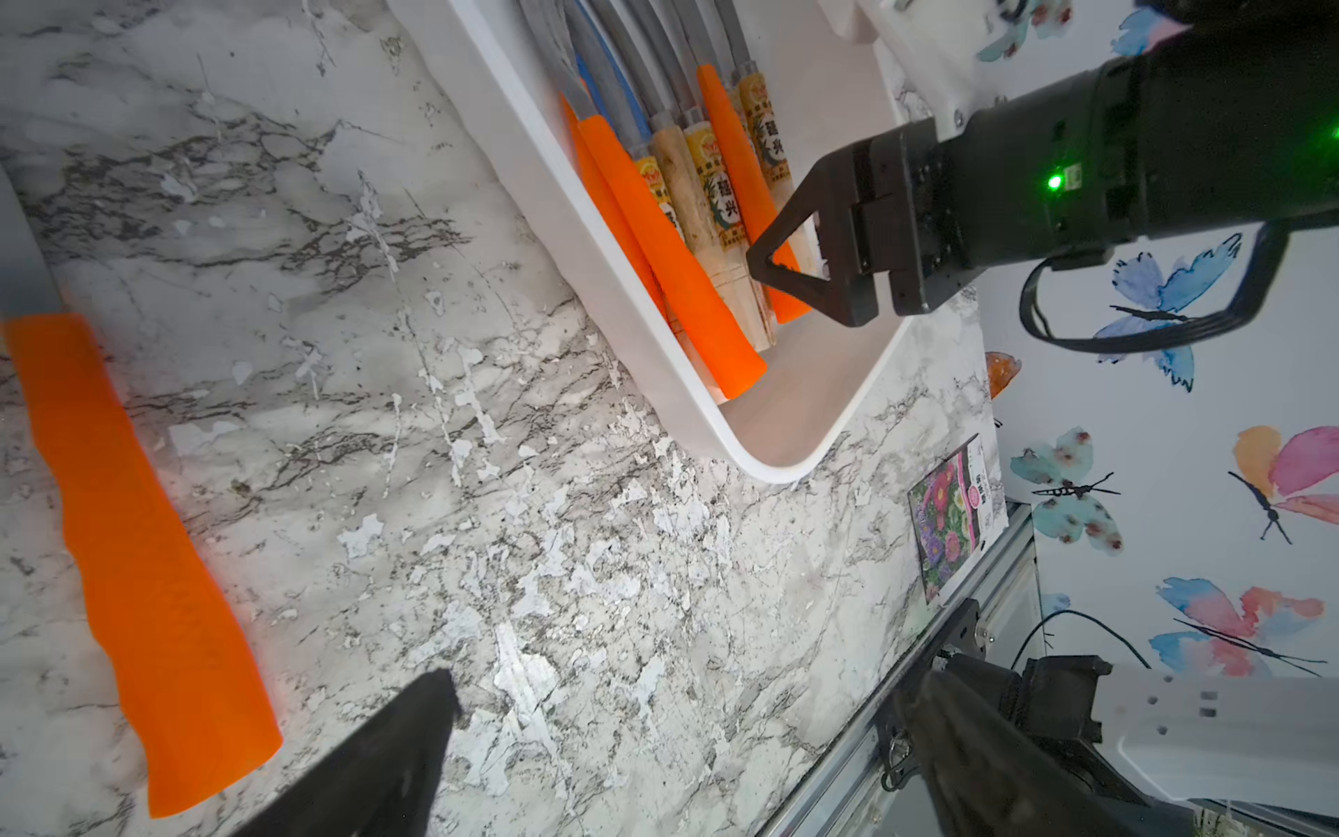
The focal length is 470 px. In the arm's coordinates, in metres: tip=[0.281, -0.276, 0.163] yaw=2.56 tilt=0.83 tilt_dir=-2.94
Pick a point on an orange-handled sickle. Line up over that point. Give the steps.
Orange-handled sickle: at (197, 710)
Spot straight below the gripper: (471, 567)
Gap right in the picture ≈ -0.084 m
Gap up in the picture ≈ -0.028 m
Picture right, in the arm's axes = (cos(yaw), sin(yaw)) = (cos(2.56), sin(2.56)) = (-0.836, 0.549)
Picture up, in the arm's axes = (-sin(yaw), cos(yaw)) = (-0.549, -0.836)
Move = gap right · picture right + gap up · picture up = -0.084 · (-0.836, 0.549) + (-0.028) · (-0.549, -0.836) = (0.086, -0.023) m
Target = tip + move = (0.281, -0.276) + (0.086, -0.023) = (0.367, -0.299) m
Distance to move = √(0.086² + (-0.023)²) = 0.089 m
Already lined up (within 0.02 m)? 0.089 ≥ 0.02, so no
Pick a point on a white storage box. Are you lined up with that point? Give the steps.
White storage box: at (518, 117)
Spot straight below the gripper: (471, 567)
Gap right in the picture ≈ -0.011 m (as if seen from straight overhead; perspective puts the point's pixel right of the landing spot)
Gap up in the picture ≈ 0.152 m
Picture right, in the arm's axes = (cos(yaw), sin(yaw)) = (cos(2.56), sin(2.56)) = (-0.836, 0.549)
Picture up, in the arm's axes = (-sin(yaw), cos(yaw)) = (-0.549, -0.836)
Move = gap right · picture right + gap up · picture up = -0.011 · (-0.836, 0.549) + 0.152 · (-0.549, -0.836) = (-0.074, -0.133) m
Target = tip + move = (0.281, -0.276) + (-0.074, -0.133) = (0.207, -0.409) m
Distance to move = √((-0.074)² + (-0.133)²) = 0.152 m
Lined up (within 0.02 m)? 0.152 ≥ 0.02, so no
